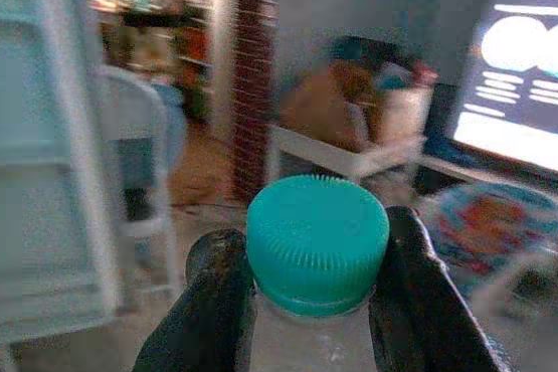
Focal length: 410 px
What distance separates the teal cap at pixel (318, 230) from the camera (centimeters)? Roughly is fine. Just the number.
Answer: 8
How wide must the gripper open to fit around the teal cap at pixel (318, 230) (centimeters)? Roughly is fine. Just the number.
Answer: 3
